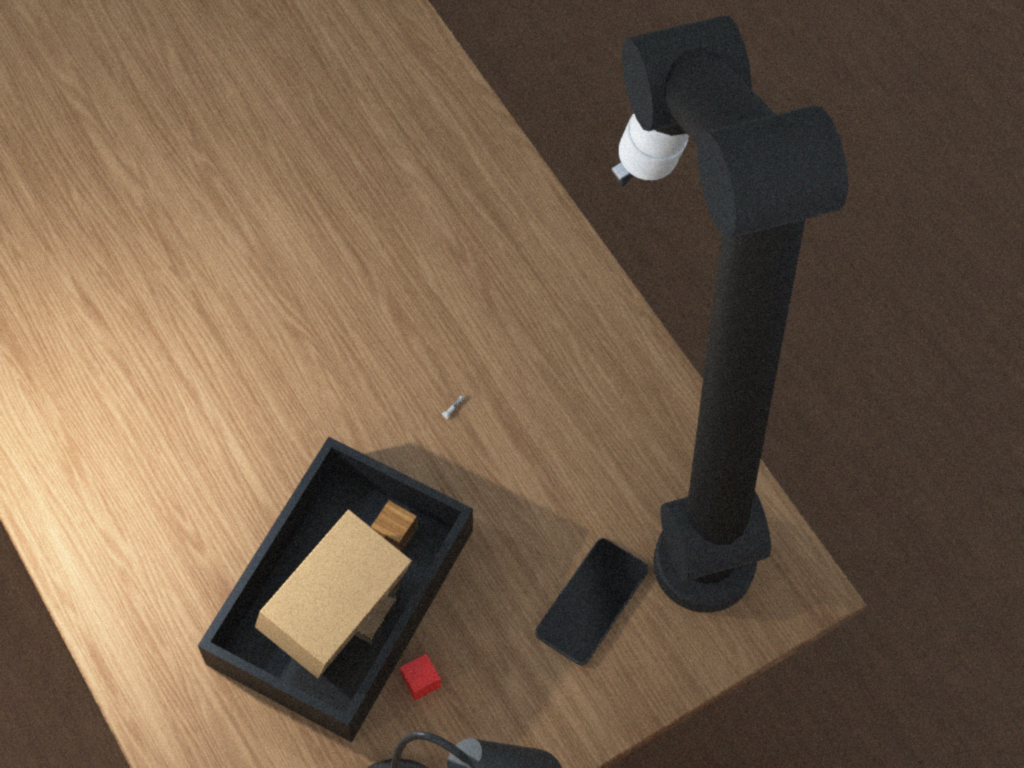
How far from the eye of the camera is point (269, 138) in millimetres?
2477

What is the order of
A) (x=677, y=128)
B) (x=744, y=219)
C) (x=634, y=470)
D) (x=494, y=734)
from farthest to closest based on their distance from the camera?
(x=634, y=470), (x=494, y=734), (x=677, y=128), (x=744, y=219)

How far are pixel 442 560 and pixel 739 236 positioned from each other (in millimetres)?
689

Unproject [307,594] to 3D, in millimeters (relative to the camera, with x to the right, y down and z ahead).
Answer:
(-232, 239, 2056)

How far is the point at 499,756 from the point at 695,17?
7.226ft

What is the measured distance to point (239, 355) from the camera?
233.2 cm

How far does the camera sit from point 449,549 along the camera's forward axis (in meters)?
2.143

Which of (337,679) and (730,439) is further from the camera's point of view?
(337,679)

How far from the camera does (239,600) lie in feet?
6.967

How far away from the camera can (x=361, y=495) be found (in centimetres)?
224.8

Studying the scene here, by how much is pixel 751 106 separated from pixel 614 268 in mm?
797

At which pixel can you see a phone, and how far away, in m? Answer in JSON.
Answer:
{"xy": [591, 601], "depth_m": 2.189}

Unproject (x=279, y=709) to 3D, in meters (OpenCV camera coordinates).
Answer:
(-0.274, 0.384, 2.131)

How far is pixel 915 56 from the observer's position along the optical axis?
354.8 cm

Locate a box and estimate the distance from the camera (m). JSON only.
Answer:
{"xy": [332, 593], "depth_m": 2.062}

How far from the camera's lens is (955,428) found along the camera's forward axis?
320.0 cm

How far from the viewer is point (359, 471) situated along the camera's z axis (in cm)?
222.2

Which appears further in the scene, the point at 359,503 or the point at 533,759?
the point at 359,503

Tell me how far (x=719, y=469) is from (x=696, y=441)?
39mm
